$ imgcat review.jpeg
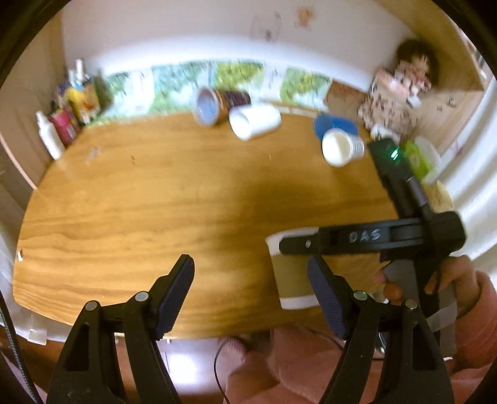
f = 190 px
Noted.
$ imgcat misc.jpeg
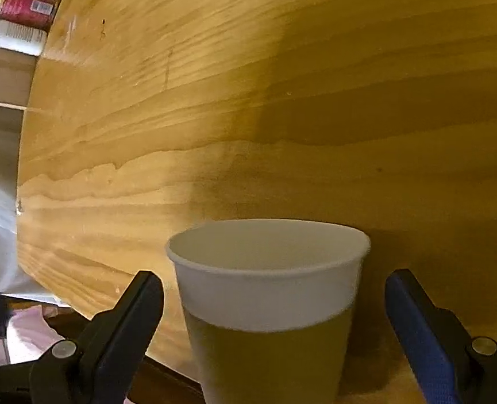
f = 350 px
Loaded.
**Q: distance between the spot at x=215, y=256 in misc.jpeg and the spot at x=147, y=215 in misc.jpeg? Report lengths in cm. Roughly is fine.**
12 cm

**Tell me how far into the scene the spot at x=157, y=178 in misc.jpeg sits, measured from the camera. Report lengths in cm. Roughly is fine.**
22 cm

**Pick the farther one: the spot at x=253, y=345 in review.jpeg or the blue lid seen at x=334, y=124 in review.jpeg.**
the spot at x=253, y=345 in review.jpeg

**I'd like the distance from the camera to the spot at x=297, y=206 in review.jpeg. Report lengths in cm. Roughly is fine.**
29 cm

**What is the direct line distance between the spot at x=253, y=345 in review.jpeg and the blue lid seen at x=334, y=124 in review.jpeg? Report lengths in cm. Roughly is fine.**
88 cm

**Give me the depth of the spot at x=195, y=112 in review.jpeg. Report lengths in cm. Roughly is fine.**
35 cm

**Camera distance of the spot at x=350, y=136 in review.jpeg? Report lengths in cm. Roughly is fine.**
33 cm

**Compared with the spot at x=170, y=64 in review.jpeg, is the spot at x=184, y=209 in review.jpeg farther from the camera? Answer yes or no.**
no

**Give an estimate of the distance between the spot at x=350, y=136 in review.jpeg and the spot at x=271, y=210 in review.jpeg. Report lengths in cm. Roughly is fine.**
24 cm

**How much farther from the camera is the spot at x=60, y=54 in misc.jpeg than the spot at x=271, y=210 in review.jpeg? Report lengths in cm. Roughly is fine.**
11 cm

